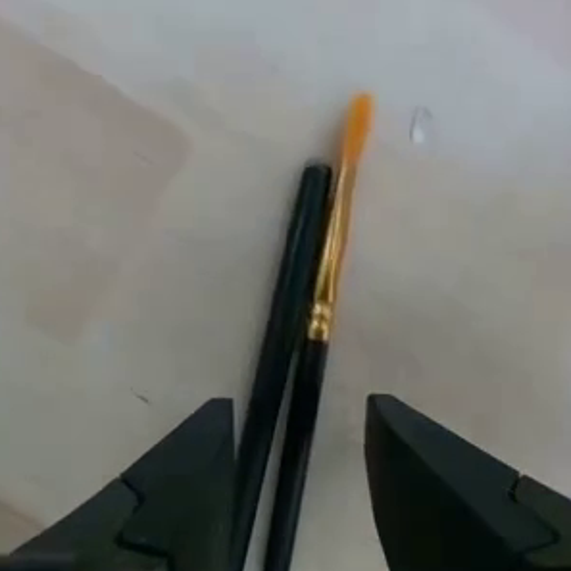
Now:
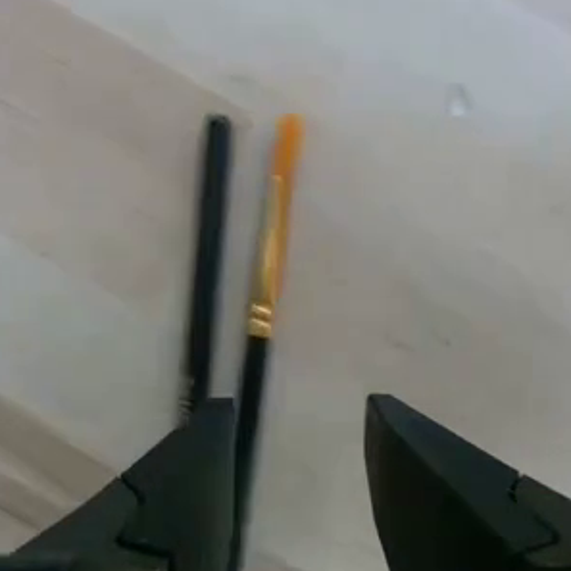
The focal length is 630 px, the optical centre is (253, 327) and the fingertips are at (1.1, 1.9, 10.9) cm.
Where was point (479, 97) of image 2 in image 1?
[445, 122]
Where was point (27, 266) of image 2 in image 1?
out of view
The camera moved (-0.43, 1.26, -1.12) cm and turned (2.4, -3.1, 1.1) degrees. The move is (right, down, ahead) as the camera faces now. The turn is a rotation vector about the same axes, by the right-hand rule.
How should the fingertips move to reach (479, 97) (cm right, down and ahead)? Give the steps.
Match in image 1: (445, 122)
Lens distortion: small
With the camera's turn undone = (445, 122) rotated by (-2.4, 3.1, -1.1) degrees = (476, 143)
Shift in y = 143 - 97 = 46 px
Pixels from centre = 143 - 327 = -184 px
Depth = (focal length · move down - pixels from centre · move ahead) / shift = (630 · 1.26 - (-184) · (-1.12)) / 46 = (793.8 - 206.08) / 46 = 587.72 / 46 = 12.8 cm
Right of the camera = (x - centre x) · depth / focal length = (479 - 253) · 12.8 / 630 = 4.6 cm
Down from the camera = (y - centre y) · depth / focal length = (97 - 327) · 12.8 / 630 = -4.7 cm
Offset = (right, down, depth) - fingertips = (4.6, -4.7, 12.8) - (1.1, 1.9, 10.9) = (3.5, -6.6, 1.9) cm
Would closing now pinch that exact spot? no
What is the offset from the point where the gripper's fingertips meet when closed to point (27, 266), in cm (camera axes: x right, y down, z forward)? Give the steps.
Match in image 1: out of view, so can't triangulate
Estimated depth ≈ 12.4 cm
Right of the camera = (x - centre x) · depth / focal length = (27 - 253) · 12.4 / 630 = -4.4 cm
Down from the camera = (y - centre y) · depth / focal length = (266 - 327) · 12.4 / 630 = -1.2 cm
Offset = (right, down, depth) - fingertips = (-4.4, -1.2, 12.4) - (1.1, 1.9, 10.9) = (-5.5, -3.1, 1.5) cm
Would closing now pinch that exact spot? no
